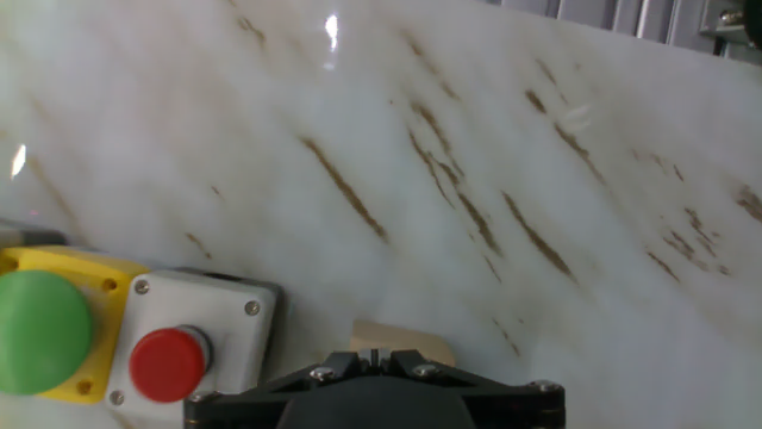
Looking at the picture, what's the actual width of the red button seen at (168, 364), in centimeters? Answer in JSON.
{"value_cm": 3}

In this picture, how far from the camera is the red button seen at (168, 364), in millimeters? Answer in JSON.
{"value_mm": 251}

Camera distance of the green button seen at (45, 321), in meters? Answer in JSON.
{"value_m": 0.26}

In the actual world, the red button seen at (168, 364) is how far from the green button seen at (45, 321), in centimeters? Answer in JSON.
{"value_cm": 6}

